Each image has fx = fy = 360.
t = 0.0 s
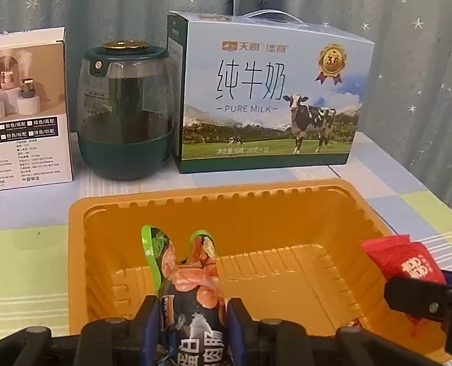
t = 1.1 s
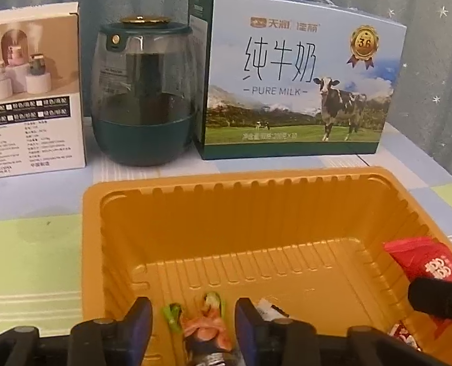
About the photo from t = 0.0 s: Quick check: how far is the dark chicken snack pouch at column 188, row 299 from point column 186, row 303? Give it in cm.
0.2 centimeters.
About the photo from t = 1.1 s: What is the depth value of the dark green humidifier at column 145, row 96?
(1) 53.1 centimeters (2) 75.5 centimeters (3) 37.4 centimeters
(3) 37.4 centimeters
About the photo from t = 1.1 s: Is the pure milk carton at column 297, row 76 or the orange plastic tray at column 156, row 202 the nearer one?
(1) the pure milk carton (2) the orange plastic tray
(2) the orange plastic tray
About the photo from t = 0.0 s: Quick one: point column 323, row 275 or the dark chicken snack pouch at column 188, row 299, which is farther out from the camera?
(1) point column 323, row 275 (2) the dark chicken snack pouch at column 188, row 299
(1) point column 323, row 275
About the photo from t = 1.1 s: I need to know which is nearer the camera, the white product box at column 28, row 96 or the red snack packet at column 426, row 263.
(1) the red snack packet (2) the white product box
(1) the red snack packet
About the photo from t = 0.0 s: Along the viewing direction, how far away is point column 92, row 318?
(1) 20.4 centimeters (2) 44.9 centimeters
(1) 20.4 centimeters
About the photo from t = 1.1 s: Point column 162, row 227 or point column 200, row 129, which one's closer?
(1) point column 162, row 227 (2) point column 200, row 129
(1) point column 162, row 227
